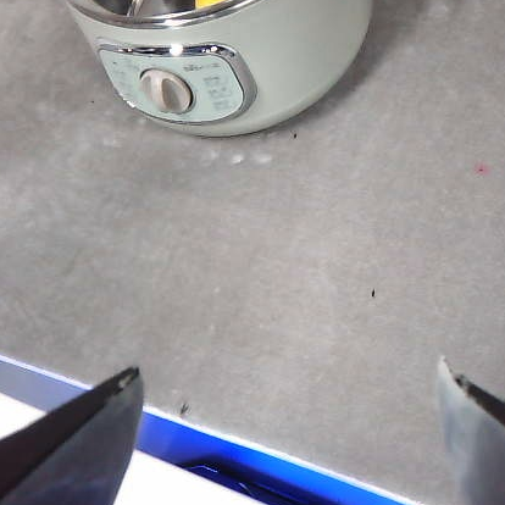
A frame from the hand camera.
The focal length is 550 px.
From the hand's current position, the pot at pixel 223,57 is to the left.
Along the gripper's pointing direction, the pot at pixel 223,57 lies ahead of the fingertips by 30.3 cm.
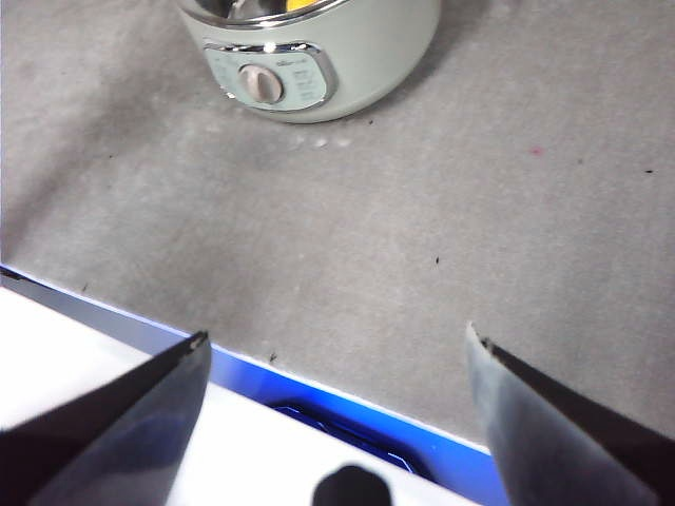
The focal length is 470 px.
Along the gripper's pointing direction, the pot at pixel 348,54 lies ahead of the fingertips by 31.8 cm.
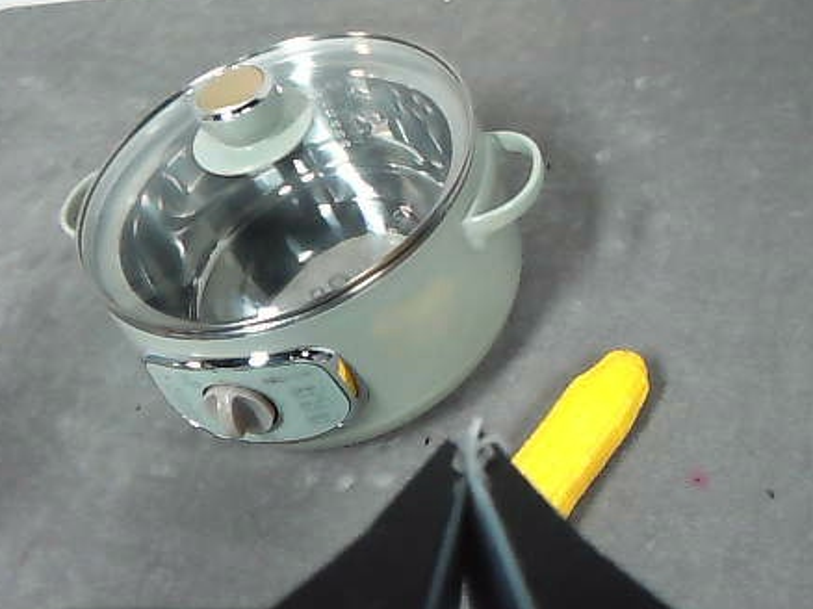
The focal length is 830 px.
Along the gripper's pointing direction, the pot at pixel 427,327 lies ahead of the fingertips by 29.8 cm.
